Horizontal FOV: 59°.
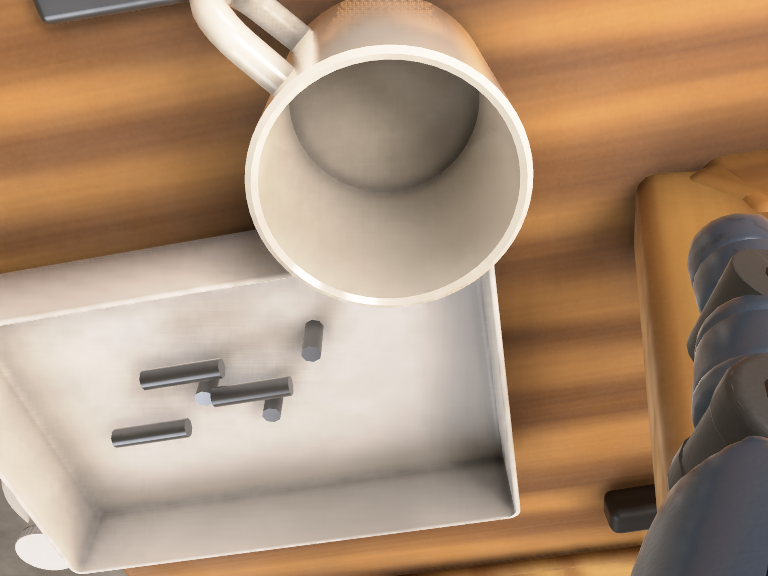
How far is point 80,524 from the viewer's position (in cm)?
40.1

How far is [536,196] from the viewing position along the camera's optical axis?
30.8 cm

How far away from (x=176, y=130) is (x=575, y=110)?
170 millimetres

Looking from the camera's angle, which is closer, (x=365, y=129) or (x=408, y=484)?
(x=365, y=129)

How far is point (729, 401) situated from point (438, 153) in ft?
0.72

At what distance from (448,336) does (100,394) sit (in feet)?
0.63

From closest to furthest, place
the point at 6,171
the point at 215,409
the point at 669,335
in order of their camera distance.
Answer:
the point at 669,335, the point at 6,171, the point at 215,409

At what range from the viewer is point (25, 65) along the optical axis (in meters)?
0.27

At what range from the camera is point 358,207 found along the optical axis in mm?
284

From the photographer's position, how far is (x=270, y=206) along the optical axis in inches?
8.86

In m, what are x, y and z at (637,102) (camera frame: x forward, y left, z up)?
(0.284, -0.107, 0.078)

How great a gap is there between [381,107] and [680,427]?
0.17 m

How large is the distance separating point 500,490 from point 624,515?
3.33 inches

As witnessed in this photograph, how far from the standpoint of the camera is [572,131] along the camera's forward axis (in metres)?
0.29

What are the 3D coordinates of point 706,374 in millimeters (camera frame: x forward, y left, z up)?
(96, -46, -12)

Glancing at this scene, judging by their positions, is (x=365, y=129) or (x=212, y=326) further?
(x=212, y=326)

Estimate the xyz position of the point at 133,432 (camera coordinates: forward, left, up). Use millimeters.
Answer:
(351, 131, -75)

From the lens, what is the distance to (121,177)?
0.30 meters

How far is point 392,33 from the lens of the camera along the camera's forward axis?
0.20m

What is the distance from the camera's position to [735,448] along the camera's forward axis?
0.249 feet

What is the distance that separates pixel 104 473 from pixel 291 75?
0.993ft

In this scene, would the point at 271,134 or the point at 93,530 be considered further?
the point at 93,530

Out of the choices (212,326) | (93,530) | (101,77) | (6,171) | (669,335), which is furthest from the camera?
(93,530)
